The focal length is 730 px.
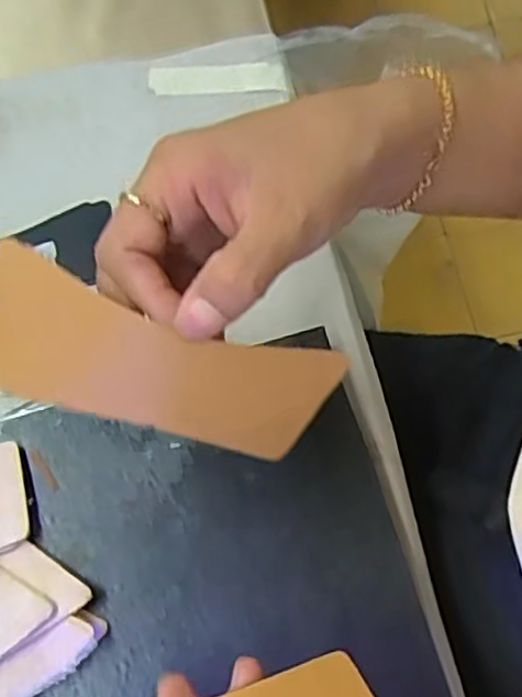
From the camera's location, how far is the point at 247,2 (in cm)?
53.6

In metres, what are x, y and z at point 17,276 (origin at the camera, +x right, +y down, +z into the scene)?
(-0.084, -0.023, 0.259)

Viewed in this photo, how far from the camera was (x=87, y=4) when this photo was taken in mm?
528

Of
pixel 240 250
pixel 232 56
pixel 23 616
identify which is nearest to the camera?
pixel 240 250

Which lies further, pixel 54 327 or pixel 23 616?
pixel 23 616

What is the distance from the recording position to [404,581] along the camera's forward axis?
357 mm

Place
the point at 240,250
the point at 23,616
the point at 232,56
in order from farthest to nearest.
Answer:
the point at 232,56
the point at 23,616
the point at 240,250

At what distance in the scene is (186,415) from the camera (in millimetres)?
274

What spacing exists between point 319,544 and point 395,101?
7.98 inches

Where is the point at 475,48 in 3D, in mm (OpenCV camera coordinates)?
(162, -221, 599)

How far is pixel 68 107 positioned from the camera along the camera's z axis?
494 mm

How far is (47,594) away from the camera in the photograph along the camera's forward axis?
13.47 inches

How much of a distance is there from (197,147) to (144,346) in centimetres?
7.0

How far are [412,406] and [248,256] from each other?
32.1 cm

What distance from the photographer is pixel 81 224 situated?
0.455 m

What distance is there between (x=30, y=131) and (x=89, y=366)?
0.279 metres

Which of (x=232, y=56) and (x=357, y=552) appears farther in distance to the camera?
(x=232, y=56)

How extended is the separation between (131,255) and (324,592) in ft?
0.638

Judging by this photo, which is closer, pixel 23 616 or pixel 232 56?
pixel 23 616

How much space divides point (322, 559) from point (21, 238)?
26.1 cm

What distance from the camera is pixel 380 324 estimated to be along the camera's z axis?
661 millimetres

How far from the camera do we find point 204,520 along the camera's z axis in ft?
1.201

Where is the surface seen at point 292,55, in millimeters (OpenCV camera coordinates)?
(20, -185, 513)
